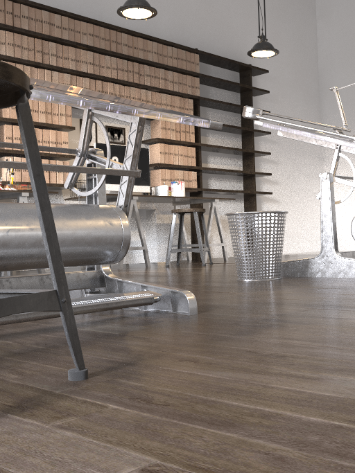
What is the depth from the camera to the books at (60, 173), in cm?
573.6
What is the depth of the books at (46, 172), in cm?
562.6
